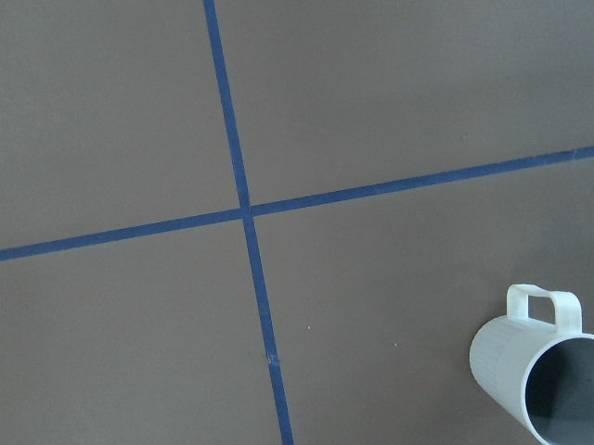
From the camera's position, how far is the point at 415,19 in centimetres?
39.5

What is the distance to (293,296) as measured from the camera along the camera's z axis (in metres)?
0.383

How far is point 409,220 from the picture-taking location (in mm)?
387

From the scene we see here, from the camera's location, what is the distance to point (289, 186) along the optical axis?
387 millimetres

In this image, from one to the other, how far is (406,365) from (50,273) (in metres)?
0.325

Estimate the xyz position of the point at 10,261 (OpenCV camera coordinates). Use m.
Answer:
(-0.255, 0.033, 0.382)

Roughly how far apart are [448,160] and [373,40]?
12.9 cm

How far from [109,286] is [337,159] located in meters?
0.232

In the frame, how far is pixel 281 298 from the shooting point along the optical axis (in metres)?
0.383

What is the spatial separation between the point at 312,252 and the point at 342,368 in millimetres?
106

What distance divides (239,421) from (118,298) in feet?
0.498

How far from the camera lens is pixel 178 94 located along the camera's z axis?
0.389 m

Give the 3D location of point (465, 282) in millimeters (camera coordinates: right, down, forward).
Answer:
(150, 51, 385)

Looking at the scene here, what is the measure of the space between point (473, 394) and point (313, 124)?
27.9cm

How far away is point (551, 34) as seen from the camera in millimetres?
395

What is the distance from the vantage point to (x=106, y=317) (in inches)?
14.99

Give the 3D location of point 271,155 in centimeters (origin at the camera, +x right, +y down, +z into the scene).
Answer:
(-2.3, -6.3, 38.8)

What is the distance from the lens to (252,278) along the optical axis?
1.258 feet
